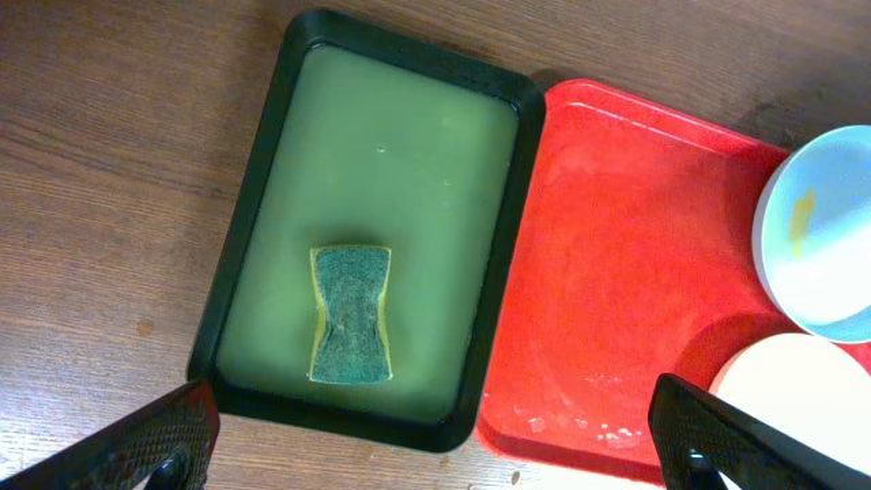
Fingertips to the red tray located at (636, 301), what's the distance, in inches? A rough figure will do. Reply in plain English. The gap from the gripper tips to the red tray located at (636, 301) is around 12 inches.
quick check: the sponge located at (349, 266) left or right of the tool tip
Reply in plain English. In this image, the sponge located at (349, 266) sits on the gripper's left.
In gripper-forward terms, how far away is the sponge located at (349, 266) from the tips, in inches? A rough figure will do. Reply in plain English. The along-axis distance from the fingertips to the sponge located at (349, 266) works out to 7 inches.
